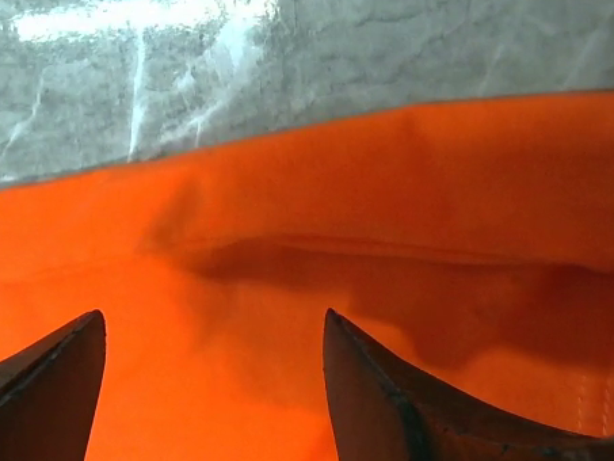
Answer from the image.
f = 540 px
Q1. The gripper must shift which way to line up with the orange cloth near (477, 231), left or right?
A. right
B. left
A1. A

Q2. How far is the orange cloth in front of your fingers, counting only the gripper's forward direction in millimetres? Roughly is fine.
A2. 11 millimetres

